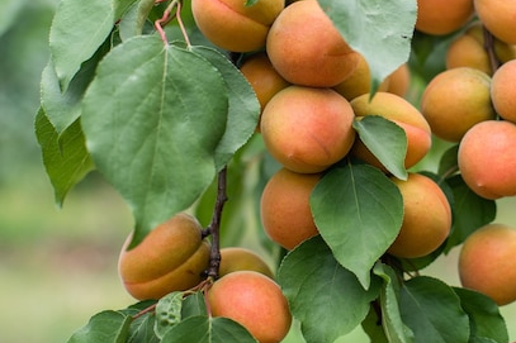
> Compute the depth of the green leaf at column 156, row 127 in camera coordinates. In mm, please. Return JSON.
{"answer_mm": 565}
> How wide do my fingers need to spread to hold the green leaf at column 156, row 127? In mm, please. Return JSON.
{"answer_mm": 60}
